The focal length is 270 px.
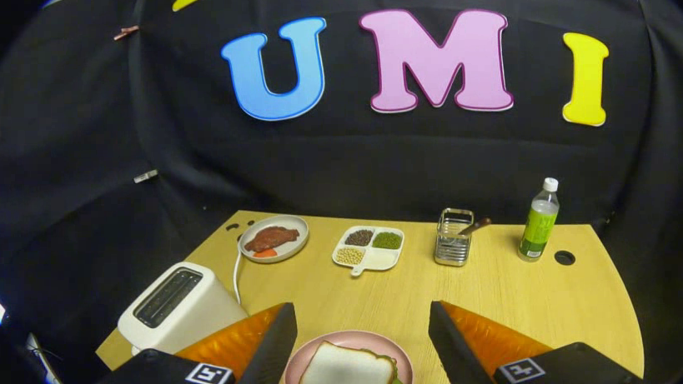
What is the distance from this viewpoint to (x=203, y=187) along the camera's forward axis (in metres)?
0.978

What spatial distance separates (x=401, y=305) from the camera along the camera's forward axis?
46.7 centimetres

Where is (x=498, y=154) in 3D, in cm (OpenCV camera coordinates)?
(39.1, -11.3, 60.2)

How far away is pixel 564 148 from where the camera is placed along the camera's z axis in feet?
1.733

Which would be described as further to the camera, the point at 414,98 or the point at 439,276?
the point at 414,98

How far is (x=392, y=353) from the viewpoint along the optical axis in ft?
1.134

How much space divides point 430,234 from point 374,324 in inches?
12.71

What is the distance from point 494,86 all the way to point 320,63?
42.5cm

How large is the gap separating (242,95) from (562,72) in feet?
2.862

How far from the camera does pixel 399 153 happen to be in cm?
68.9

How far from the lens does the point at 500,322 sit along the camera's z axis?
0.369 metres

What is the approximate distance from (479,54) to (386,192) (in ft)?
1.604

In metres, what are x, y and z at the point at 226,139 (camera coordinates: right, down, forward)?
(-0.384, -0.201, 0.839)

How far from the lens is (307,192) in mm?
853

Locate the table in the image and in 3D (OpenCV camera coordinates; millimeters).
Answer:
(533,299), at (364, 236, 390)

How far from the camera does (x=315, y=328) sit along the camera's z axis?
0.446 metres

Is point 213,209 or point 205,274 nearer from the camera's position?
point 205,274
